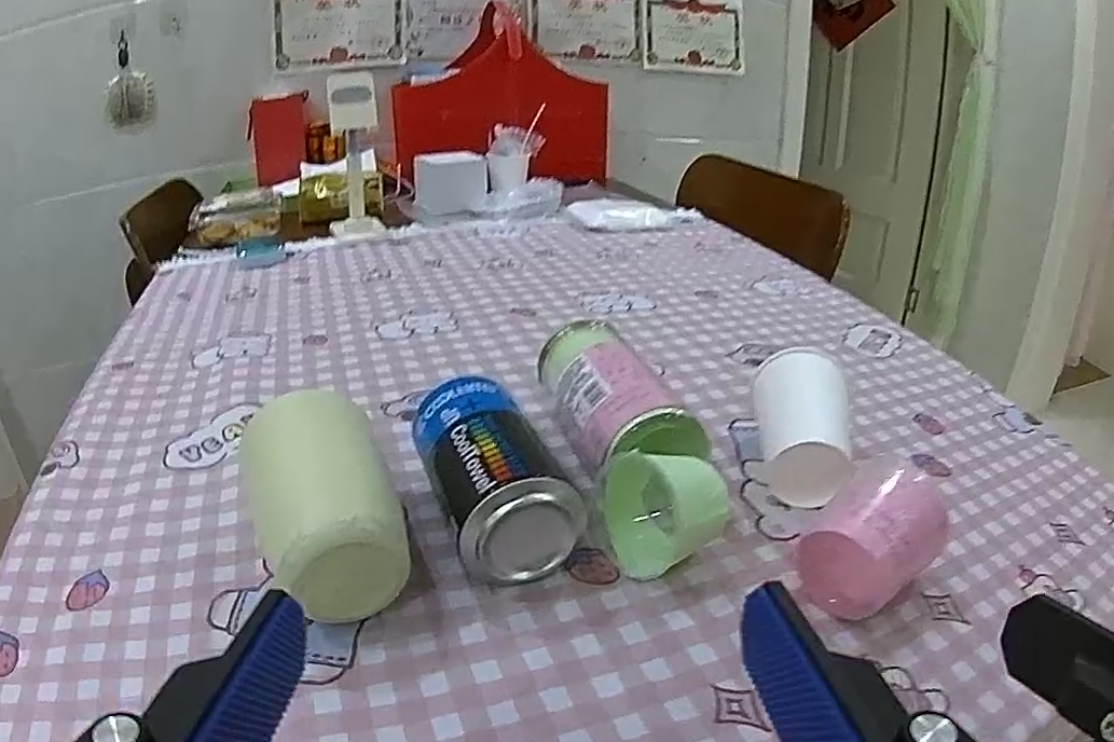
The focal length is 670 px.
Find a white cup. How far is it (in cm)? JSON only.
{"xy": [803, 427], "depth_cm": 36.4}
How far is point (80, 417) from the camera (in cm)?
45.0
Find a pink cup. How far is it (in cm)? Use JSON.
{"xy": [871, 535], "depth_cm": 27.7}
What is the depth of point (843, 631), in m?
0.292
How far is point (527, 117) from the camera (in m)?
1.165
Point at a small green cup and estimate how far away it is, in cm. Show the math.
Pixel: (661, 513)
Edge pixels: (652, 453), (679, 564)
Span in the image = sqrt((679 - 652)^2 + (564 - 453)^2) = 114 px
Actual span: about 5.7 cm
Distance = focal length * actual span / span in the image = 670 * 5.7 / 114 = 33.5 cm
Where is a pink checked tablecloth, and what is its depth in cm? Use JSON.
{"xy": [494, 734], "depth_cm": 25.1}
